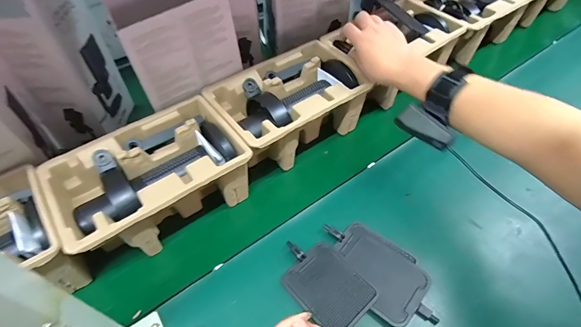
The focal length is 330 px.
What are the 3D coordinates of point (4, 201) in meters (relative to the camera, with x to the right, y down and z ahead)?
(-0.325, 0.043, 0.379)

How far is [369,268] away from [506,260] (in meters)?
0.192

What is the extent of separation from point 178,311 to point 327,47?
453mm

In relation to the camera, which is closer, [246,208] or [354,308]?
[354,308]

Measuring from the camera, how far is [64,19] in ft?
1.478

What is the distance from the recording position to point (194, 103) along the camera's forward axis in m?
0.490

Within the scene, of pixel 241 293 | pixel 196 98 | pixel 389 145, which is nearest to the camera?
pixel 241 293

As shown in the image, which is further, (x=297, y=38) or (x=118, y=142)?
(x=297, y=38)

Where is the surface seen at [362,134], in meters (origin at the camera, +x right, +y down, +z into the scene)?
(0.129, -0.051, 0.597)

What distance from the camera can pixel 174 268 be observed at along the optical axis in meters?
0.454

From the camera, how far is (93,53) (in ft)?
1.682

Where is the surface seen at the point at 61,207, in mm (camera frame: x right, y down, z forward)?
(-262, 50, 383)

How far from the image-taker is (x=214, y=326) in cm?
39.7

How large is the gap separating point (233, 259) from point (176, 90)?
250 millimetres

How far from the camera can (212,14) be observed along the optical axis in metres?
0.445

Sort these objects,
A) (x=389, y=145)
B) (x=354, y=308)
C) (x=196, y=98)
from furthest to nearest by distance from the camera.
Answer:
(x=389, y=145) → (x=196, y=98) → (x=354, y=308)

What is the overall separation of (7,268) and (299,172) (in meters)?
0.390

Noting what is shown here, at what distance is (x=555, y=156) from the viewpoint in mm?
326

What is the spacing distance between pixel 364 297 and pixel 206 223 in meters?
0.243

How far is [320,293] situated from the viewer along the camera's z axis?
0.405m

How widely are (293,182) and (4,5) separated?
42.3 cm

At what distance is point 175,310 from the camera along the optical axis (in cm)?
39.9

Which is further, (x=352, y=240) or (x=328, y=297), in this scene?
(x=352, y=240)
